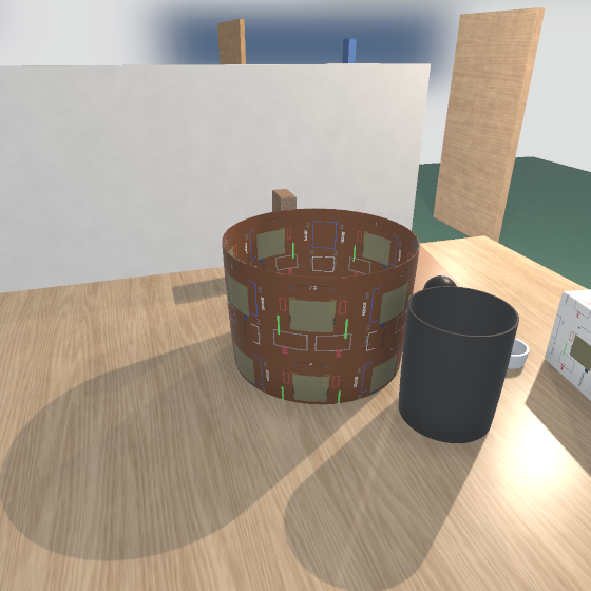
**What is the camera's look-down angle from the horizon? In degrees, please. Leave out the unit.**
27

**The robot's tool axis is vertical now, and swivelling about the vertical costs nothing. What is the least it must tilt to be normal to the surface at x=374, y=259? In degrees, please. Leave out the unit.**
88

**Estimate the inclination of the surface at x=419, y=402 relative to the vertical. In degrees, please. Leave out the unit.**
2

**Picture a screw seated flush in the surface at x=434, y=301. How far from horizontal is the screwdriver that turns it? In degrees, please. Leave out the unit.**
0

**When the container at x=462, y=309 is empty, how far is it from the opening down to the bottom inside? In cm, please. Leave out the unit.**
13.9

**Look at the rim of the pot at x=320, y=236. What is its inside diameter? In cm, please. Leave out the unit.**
24.9

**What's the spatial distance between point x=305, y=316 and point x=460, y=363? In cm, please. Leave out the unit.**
17.0

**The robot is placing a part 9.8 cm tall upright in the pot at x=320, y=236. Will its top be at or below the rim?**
yes

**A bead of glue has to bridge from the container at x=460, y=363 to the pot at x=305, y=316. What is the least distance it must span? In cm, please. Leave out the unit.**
1.6

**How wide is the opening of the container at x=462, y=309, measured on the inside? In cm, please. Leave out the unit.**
11.1

